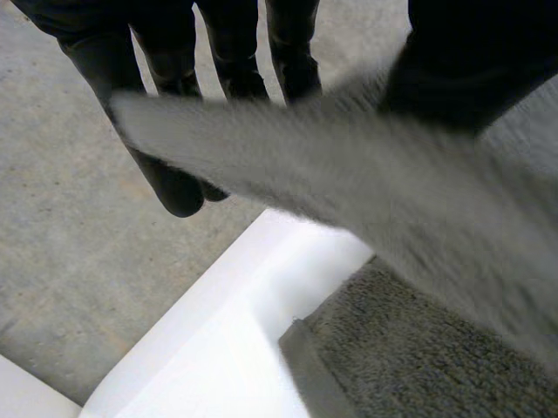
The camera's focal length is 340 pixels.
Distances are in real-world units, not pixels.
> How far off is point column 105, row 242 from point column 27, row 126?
7 inches
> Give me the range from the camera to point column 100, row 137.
17 inches
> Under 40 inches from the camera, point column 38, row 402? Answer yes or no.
Yes
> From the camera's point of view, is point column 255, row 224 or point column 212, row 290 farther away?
Point column 255, row 224
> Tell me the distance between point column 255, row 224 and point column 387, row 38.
14 inches
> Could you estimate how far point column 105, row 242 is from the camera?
18 inches
